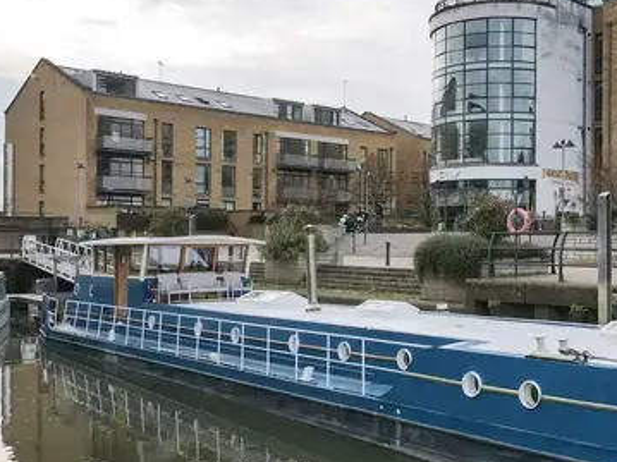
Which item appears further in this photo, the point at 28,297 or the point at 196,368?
the point at 28,297

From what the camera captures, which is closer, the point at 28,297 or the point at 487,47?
the point at 28,297

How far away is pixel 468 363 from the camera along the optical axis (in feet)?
32.0

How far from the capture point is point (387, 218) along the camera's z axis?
168ft

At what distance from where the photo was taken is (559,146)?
1514 inches

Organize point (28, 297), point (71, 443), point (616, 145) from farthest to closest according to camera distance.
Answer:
point (616, 145), point (28, 297), point (71, 443)

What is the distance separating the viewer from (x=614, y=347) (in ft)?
30.4

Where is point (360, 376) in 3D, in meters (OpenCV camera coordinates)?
(0.76, 2.15, 12.14)

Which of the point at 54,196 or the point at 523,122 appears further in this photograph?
the point at 54,196

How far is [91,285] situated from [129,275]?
232cm

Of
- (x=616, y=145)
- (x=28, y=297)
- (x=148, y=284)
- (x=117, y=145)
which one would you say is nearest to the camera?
(x=148, y=284)

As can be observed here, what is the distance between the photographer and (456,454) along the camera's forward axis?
9969 mm

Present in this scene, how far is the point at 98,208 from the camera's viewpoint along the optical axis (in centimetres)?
5316

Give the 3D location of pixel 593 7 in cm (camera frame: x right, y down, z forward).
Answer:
(1403, -1103, 3951)

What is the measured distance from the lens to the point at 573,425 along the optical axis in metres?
8.49

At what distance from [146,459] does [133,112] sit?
45.2m

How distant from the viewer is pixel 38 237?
39.5 metres

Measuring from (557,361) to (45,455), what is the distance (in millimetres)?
7495

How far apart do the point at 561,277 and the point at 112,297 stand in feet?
34.1

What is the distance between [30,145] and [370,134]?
83.5 ft

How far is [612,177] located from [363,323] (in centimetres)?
2109

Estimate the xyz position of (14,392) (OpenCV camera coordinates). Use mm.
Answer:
(-5923, 3288, 17597)

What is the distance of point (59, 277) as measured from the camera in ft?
104
